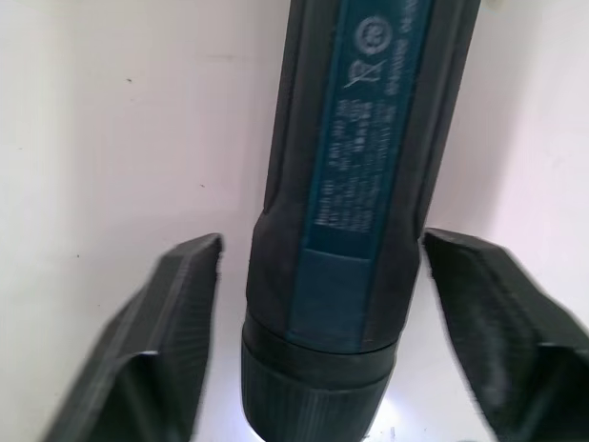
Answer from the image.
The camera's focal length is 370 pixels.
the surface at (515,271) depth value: 3 inches
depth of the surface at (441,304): 4 inches
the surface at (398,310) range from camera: 3 inches
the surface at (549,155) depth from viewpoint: 4 inches
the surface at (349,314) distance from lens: 3 inches
